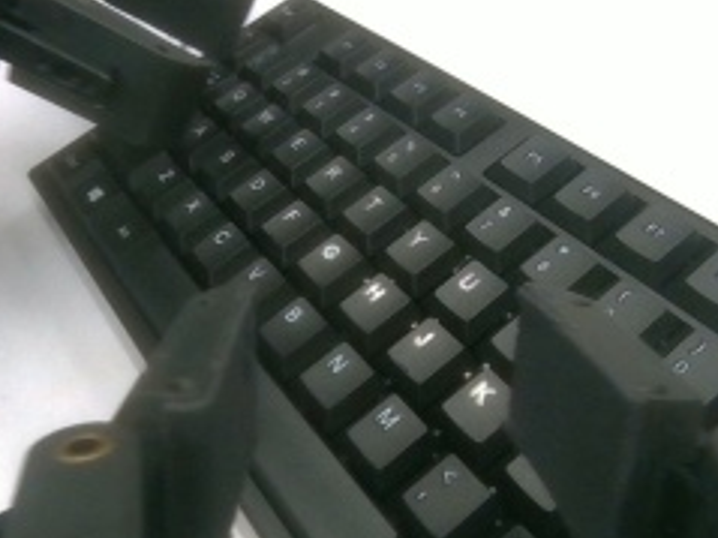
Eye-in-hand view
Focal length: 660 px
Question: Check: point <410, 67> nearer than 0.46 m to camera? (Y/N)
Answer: Y

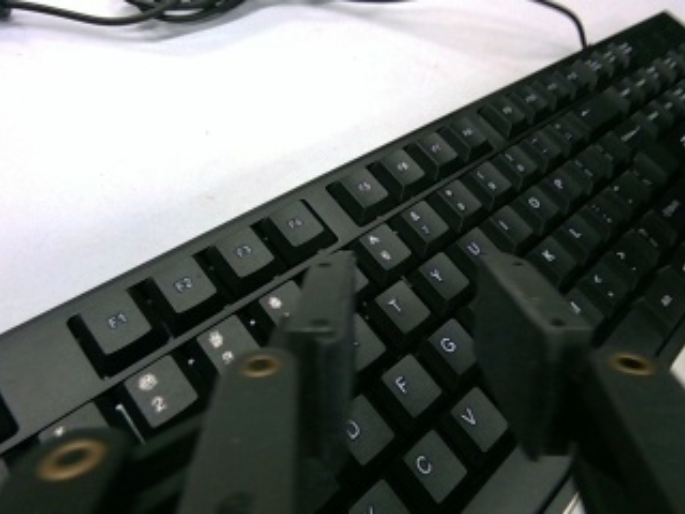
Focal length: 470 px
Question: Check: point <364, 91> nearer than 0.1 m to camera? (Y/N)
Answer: N

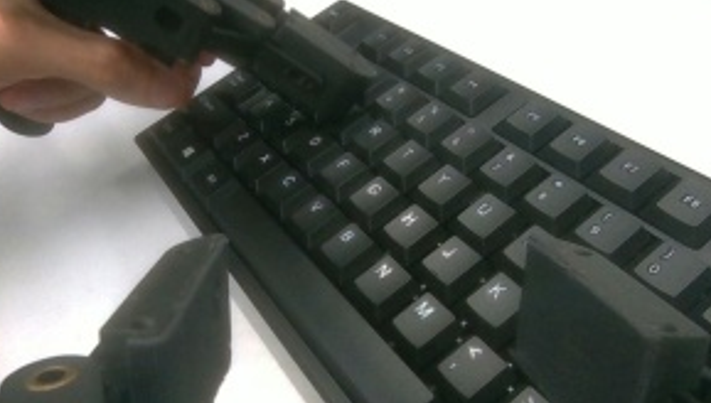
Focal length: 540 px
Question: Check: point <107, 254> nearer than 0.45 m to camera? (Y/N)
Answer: Y

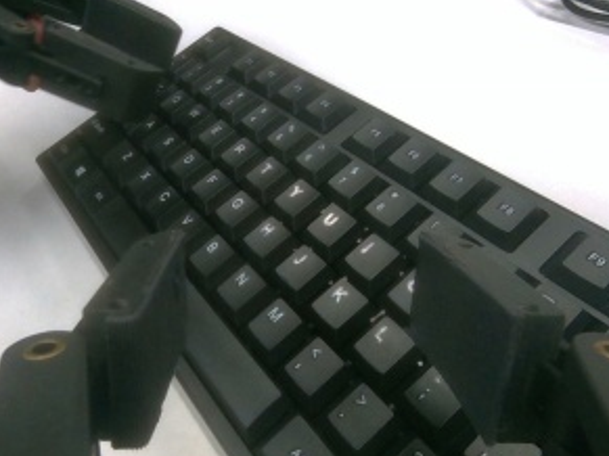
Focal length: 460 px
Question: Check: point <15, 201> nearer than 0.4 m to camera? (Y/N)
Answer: Y

